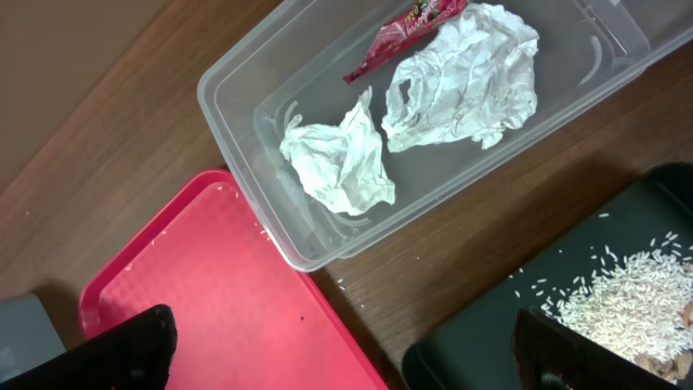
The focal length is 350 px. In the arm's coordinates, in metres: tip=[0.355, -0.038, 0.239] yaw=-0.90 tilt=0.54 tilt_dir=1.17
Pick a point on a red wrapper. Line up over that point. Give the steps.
Red wrapper: pixel (419, 21)
Spot straight below the gripper: (418, 241)
Gap right in the picture ~ 0.005 m
Gap up in the picture ~ 0.198 m
Picture right, in the arm's axes = (cos(yaw), sin(yaw)) = (cos(-0.90), sin(-0.90)) = (0.622, -0.783)
Picture up, in the arm's axes = (-sin(yaw), cos(yaw)) = (0.783, 0.622)
Move = gap right * picture right + gap up * picture up = 0.005 * (0.622, -0.783) + 0.198 * (0.783, 0.622) = (0.158, 0.119) m
Goal = tip + move = (0.355, -0.038) + (0.158, 0.119) = (0.513, 0.081) m
Length of the move = sqrt(0.158**2 + 0.119**2) = 0.198 m
Already lined up (within 0.02 m)? 0.198 >= 0.02, so no
